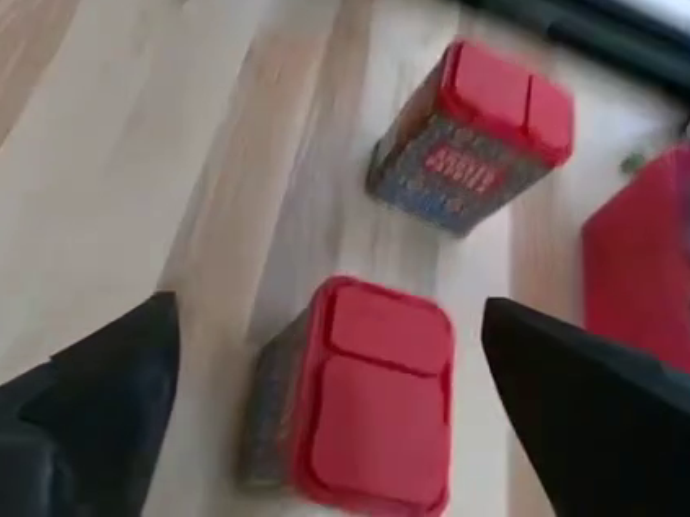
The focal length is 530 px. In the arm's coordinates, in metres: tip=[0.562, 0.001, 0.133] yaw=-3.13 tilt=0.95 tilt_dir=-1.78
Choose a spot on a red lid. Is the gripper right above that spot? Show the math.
Red lid: at (372, 403)
Going straight down, the gripper lands at: (218, 439)
Offset right in the image ≈ 0.029 m
Offset up in the image ≈ -0.003 m
Image right, in the arm's axes = (cos(yaw), sin(yaw)) = (cos(-3.13), sin(-3.13)) = (-1.000, -0.012)
Image up, in the arm's axes = (-sin(yaw), cos(yaw)) = (0.012, -1.000)
Move = offset right × image right + offset up × image up = 0.029 × (-1.000, -0.012) + (-0.003) × (0.012, -1.000) = (-0.029, 0.003) m
Goal = tip + move = (0.562, 0.001) + (-0.029, 0.003) = (0.533, 0.004) m
Distance to move = √((-0.029)² + 0.003²) = 0.029 m
Lined up (within 0.02 m)? 0.029 ≥ 0.02, so no
